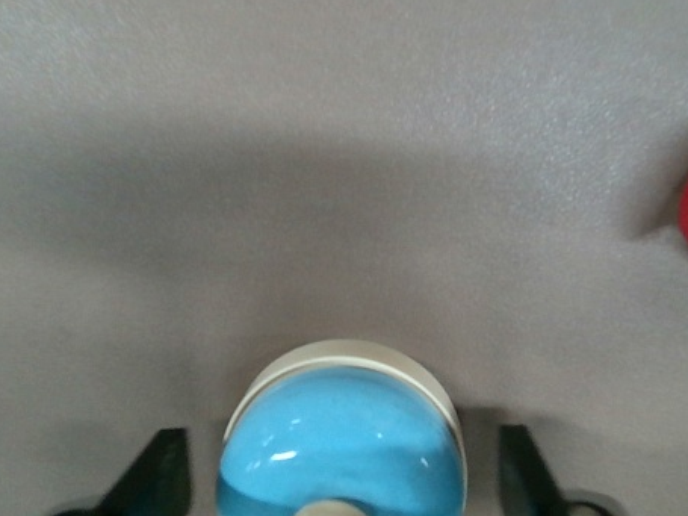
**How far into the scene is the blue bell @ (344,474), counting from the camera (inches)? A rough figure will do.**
5 inches

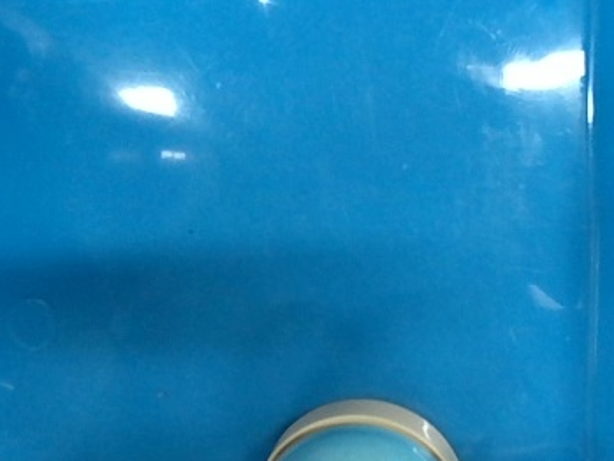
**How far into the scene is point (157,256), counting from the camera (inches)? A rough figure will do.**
8 inches

